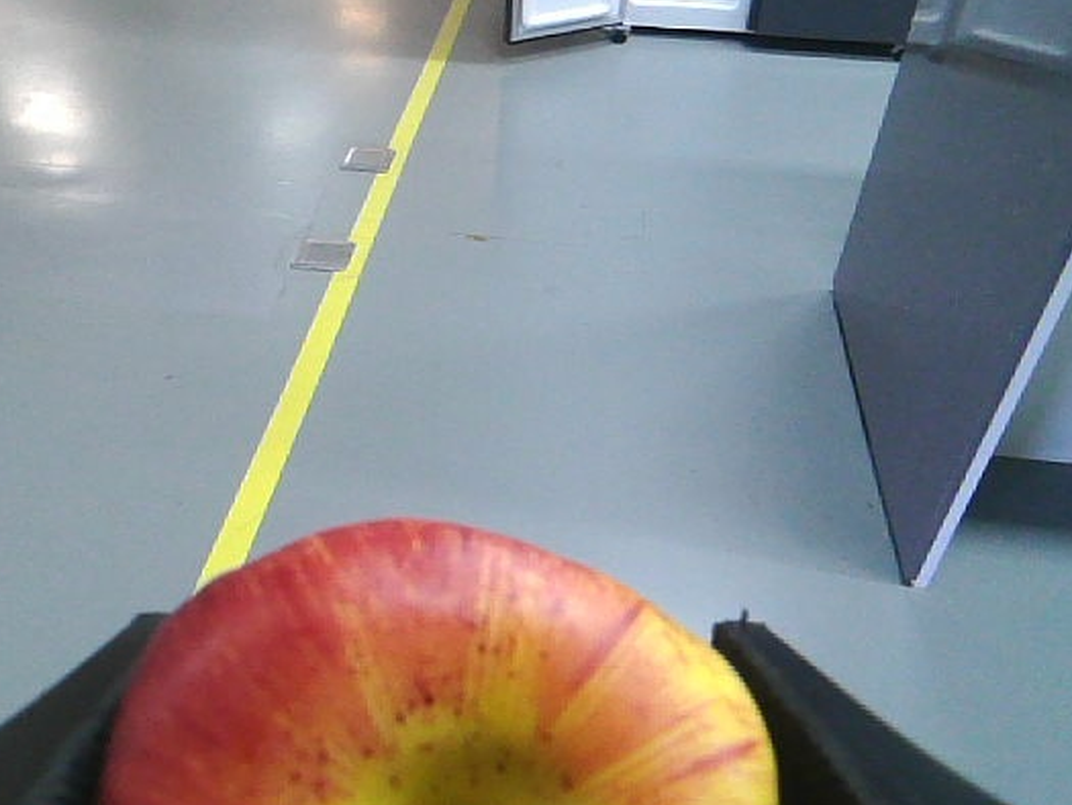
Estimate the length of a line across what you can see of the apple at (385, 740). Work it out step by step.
Physical size ≈ 6.2 cm
Edge pixels: (111, 740), (768, 740)
Size in pixels = 768 − 111 = 657 px
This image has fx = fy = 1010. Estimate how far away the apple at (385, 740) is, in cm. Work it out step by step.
Distance = focal length × physical size / size in pixels = 1010 × 6.2 / 657 = 9.5 cm
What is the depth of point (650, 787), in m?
0.092
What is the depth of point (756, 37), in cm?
309.1
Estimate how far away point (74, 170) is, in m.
2.440
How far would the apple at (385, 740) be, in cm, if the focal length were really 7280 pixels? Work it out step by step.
Distance = focal length × physical size / size in pixels = 7280 × 6.2 / 657 = 68.7 cm
